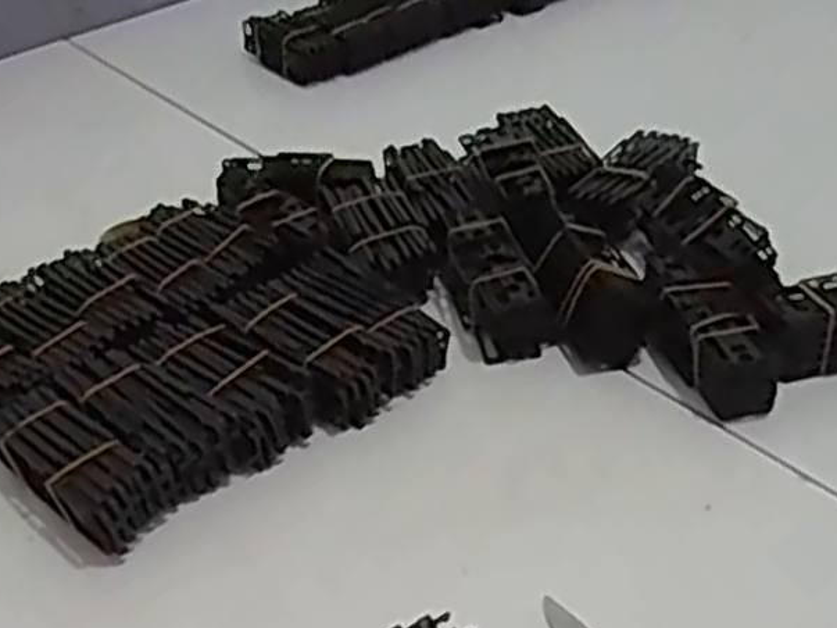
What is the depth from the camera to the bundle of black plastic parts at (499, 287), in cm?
73.5
